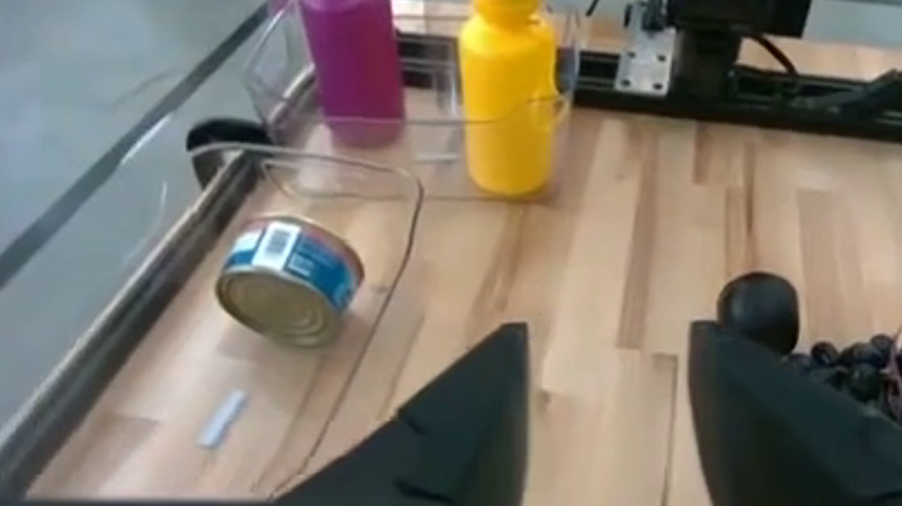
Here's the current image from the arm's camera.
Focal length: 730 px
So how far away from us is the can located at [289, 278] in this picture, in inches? 16.9 inches
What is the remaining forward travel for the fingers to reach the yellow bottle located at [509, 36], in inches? 16.9 inches
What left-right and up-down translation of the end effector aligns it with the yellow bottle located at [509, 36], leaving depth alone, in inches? 1.5 inches to the left and 0.1 inches up
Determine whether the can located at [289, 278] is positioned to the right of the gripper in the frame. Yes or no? No
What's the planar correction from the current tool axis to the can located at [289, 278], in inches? 6.5 inches to the left and 4.9 inches down
